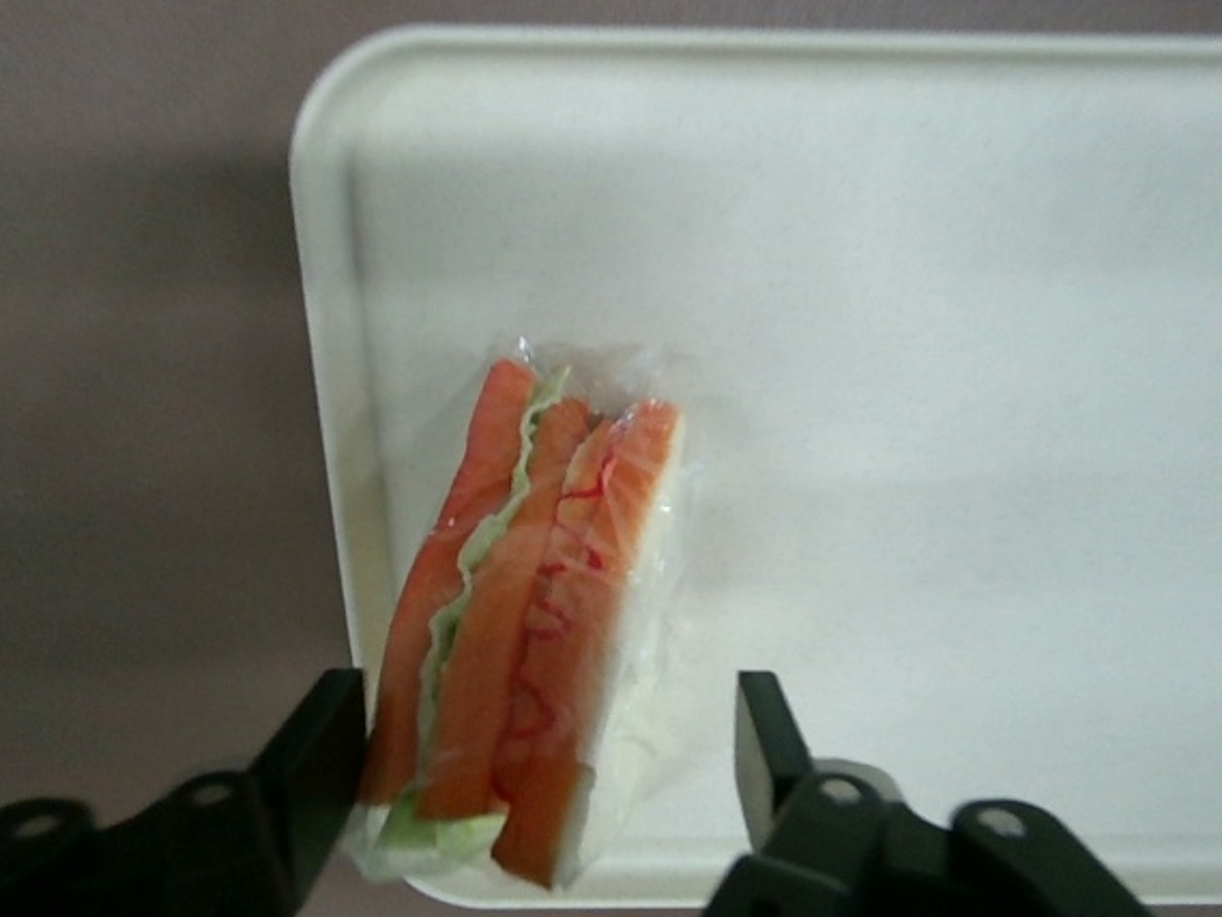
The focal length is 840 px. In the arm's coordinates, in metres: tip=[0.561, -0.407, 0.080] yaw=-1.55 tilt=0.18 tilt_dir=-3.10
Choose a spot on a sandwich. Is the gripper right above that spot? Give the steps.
Sandwich: pixel (531, 626)
Where the gripper would land: (556, 698)
Gap right in the picture ≈ -0.005 m
Gap up in the picture ≈ 0.014 m
Picture right, in the arm's axes = (cos(yaw), sin(yaw)) = (cos(-1.55), sin(-1.55)) = (0.021, -1.000)
Picture up, in the arm's axes = (-sin(yaw), cos(yaw)) = (1.000, 0.021)
Move = gap right × picture right + gap up × picture up = -0.005 × (0.021, -1.000) + 0.014 × (1.000, 0.021) = (0.014, 0.005) m
Target = tip + move = (0.561, -0.407) + (0.014, 0.005) = (0.575, -0.402) m
Distance to move = √(0.014² + 0.005²) = 0.015 m
Lined up (within 0.02 m)? 0.015 < 0.02, so yes
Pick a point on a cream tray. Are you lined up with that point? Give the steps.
Cream tray: pixel (956, 336)
Where the gripper would land: (556, 698)
Gap right in the picture ≈ 0.103 m
Gap up in the picture ≈ 0.053 m
Picture right, in the arm's axes = (cos(yaw), sin(yaw)) = (cos(-1.55), sin(-1.55)) = (0.021, -1.000)
Picture up, in the arm's axes = (-sin(yaw), cos(yaw)) = (1.000, 0.021)
Move = gap right × picture right + gap up × picture up = 0.103 × (0.021, -1.000) + 0.053 × (1.000, 0.021) = (0.055, -0.102) m
Target = tip + move = (0.561, -0.407) + (0.055, -0.102) = (0.616, -0.509) m
Distance to move = √(0.055² + (-0.102)²) = 0.116 m
Lined up (within 0.02 m)? 0.116 ≥ 0.02, so no
